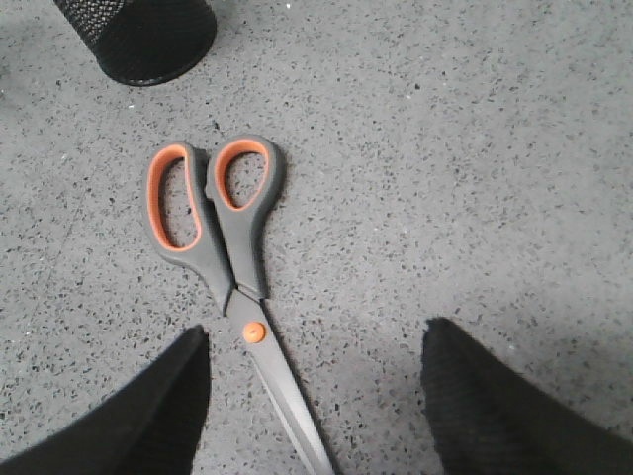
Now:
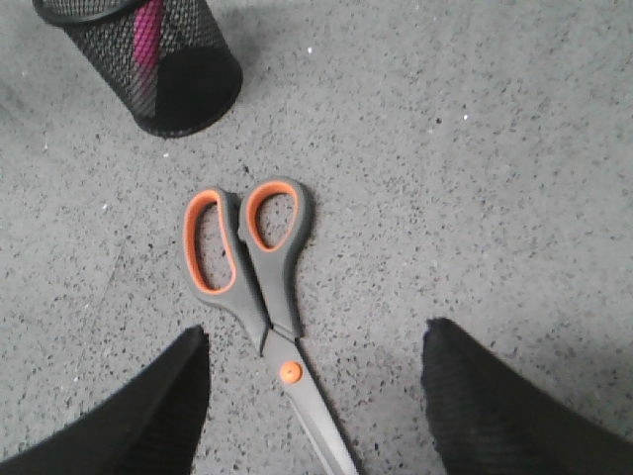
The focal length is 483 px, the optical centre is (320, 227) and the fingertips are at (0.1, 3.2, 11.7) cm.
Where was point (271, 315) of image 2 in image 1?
[236, 275]
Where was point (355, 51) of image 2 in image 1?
[336, 10]
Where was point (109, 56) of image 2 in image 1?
out of view
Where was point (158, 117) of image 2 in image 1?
[125, 65]
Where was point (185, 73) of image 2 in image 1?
[155, 20]
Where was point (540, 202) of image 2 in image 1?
[513, 173]
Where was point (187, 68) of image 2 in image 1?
[158, 16]
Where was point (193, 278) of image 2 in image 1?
[156, 235]
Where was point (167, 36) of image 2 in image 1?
out of view
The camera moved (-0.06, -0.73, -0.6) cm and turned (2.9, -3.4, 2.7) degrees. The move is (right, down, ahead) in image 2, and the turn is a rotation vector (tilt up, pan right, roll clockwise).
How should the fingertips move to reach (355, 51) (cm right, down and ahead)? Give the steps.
In image 1: (336, 10)
Lens distortion: small
With the camera's turn undone = (336, 10) rotated by (-2.9, 3.4, -2.7) degrees = (355, 37)
Parallax in y = 37 - 51 = -14 px
Pixels from centre = 37 - 227 = -190 px
Depth = (focal length * move down - pixels from centre * move ahead) / parallax = (483 * (-0.73) - (-190) * (-0.6)) / (-14) = (-352.59 - 114) / (-14) = -466.59 / (-14) = 33.3 cm
Right of the camera ~ 2.4 cm
Down from the camera ~ -12.0 cm
From the fingertips = (right, down, depth) - fingertips = (2.4, -12.0, 33.3) - (0.1, 3.2, 11.7) = (2.3, -15.2, 21.6) cm
Between the fingers? no
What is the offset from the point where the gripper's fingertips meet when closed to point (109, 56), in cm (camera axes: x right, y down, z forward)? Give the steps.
In image 1: out of view, so can't triangulate
Depth ~ 28.7 cm
Right of the camera ~ -12.4 cm
Down from the camera ~ -10.0 cm
From the fingertips = (right, down, depth) - fingertips = (-12.4, -10.0, 28.7) - (0.1, 3.2, 11.7) = (-12.5, -13.2, 17.0) cm
Between the fingers? no
